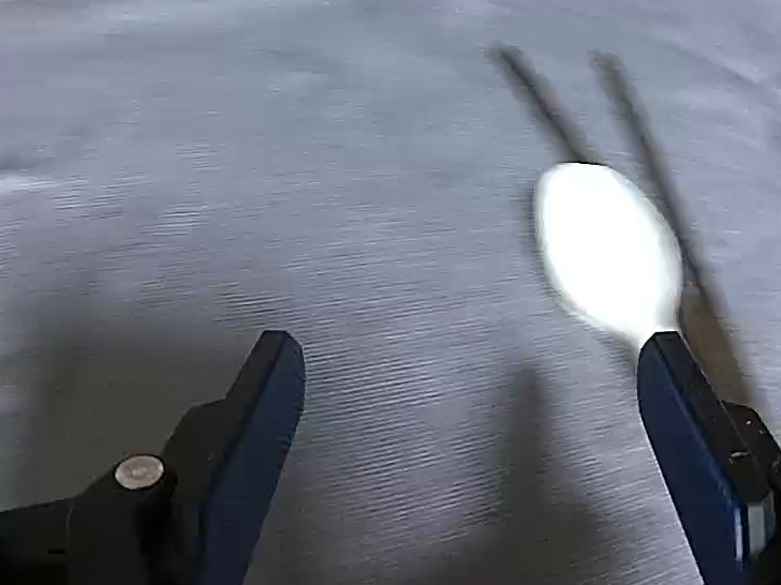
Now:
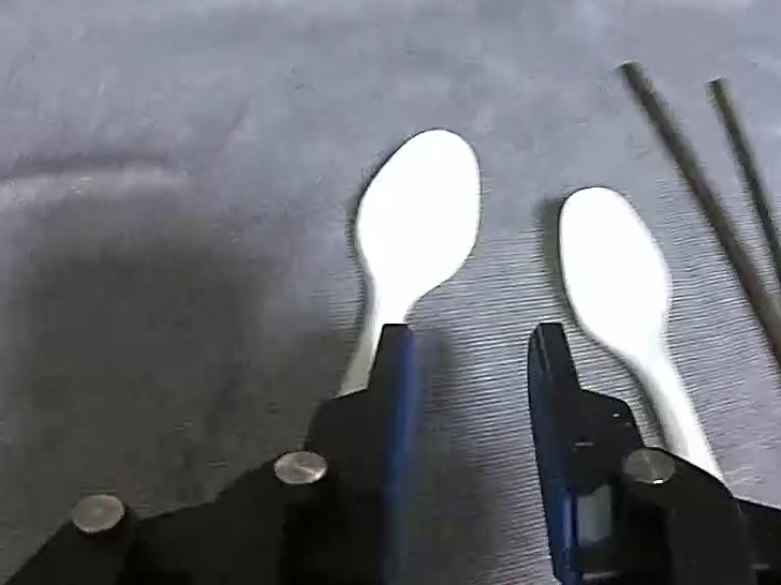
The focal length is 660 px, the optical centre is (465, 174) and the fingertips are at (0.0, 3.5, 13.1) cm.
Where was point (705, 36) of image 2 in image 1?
[599, 16]
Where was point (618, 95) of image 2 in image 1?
[495, 76]
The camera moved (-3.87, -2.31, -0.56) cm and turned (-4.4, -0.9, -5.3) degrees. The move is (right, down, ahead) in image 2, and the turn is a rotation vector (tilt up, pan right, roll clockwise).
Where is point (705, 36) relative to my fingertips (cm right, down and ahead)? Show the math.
Same point in image 1: (599, 16)
Lens distortion: too large to triangulate
Depth by eye ≈ 28.6 cm
Right of the camera ≈ 11.1 cm
Down from the camera ≈ -6.4 cm
From the fingertips = (right, down, depth) − fingertips = (11.1, -6.4, 28.6) − (0.0, 3.5, 13.1) = (11.1, -9.9, 15.5) cm
Between the fingers? no
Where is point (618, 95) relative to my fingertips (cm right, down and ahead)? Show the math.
Same point in image 1: (495, 76)
Lens distortion: small
Without the rotation = (495, 76) rotated by (4.4, 0.9, 5.3) degrees = (517, 27)
Shift in x = 517 − 618 = -101 px
Pixels from centre = 517 − 465 = 52 px
Depth = (focal length × move right − pixels from centre × move ahead) ÷ shift = (660 × (-3.87) − 52 × (-0.56)) ÷ (-101) = (-2554.2 − (-29.12)) ÷ (-101) = -2525.08 ÷ (-101) = 25.0 cm
Right of the camera ≈ 6.0 cm
Down from the camera ≈ -3.1 cm
From the fingertips = (right, down, depth) − fingertips = (6.0, -3.1, 25.0) − (0.0, 3.5, 13.1) = (6.0, -6.6, 11.9) cm
Between the fingers? no
